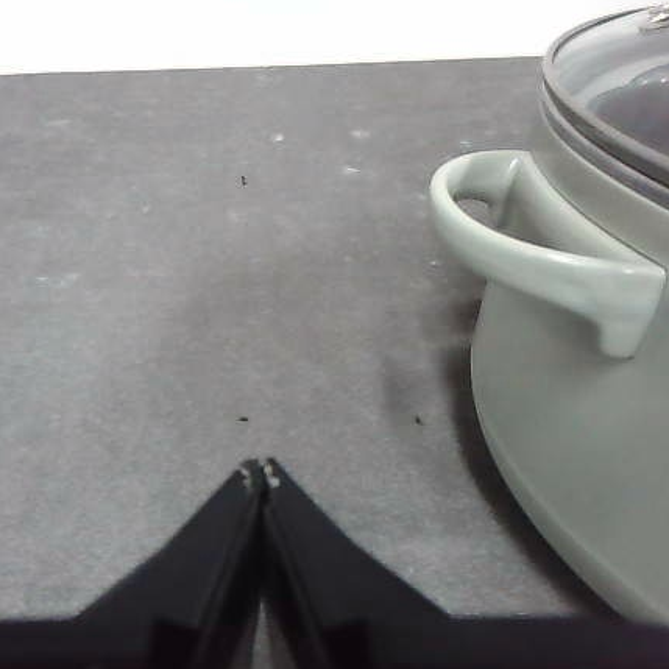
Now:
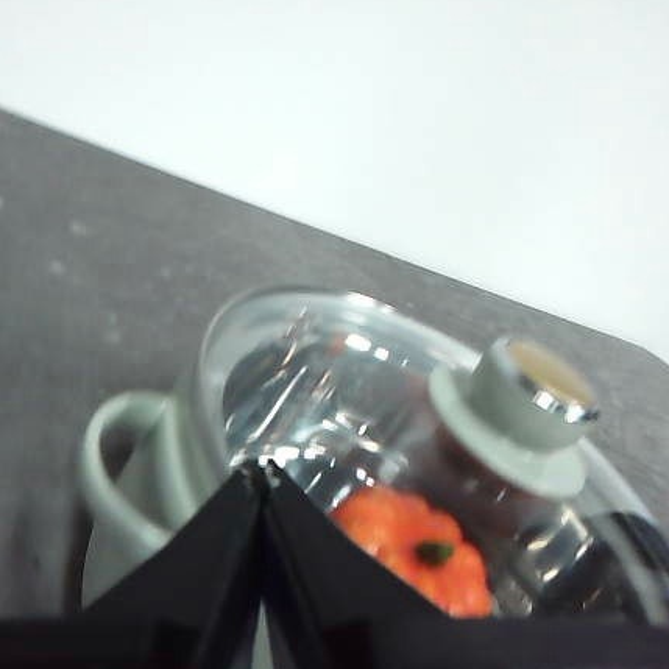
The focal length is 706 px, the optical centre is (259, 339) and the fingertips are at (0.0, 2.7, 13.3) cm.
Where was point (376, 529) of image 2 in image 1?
out of view
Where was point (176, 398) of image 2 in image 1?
[530, 150]
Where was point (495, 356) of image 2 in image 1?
out of view
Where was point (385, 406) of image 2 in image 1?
out of view
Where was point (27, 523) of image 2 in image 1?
[396, 387]
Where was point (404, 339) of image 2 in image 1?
out of view
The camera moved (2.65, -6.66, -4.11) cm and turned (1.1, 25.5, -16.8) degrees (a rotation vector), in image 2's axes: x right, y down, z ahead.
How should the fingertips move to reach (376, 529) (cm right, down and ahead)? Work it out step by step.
Match in image 1: out of view, so can't triangulate
Depth by eye ≈ 29.8 cm
Right of the camera = (x - centre x) × depth / focal length = (376 - 259) × 29.8 / 706 = 4.9 cm
Down from the camera = (y - centre y) × depth / focal length = (529 - 339) × 29.8 / 706 = 8.0 cm
Offset = (right, down, depth) - fingertips = (4.9, 8.0, 29.8) - (0.0, 2.7, 13.3) = (4.9, 5.3, 16.5) cm
Between the fingers? no
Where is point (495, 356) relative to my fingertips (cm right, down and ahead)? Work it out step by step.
Match in image 1: out of view, so can't triangulate
Depth by eye ≈ 27.2 cm
Right of the camera = (x - centre x) × depth / focal length = (495 - 259) × 27.2 / 706 = 9.1 cm
Down from the camera = (y - centre y) × depth / focal length = (356 - 339) × 27.2 / 706 = 0.7 cm
Offset = (right, down, depth) - fingertips = (9.1, 0.7, 27.2) - (0.0, 2.7, 13.3) = (9.1, -2.0, 13.9) cm
Between the fingers? no
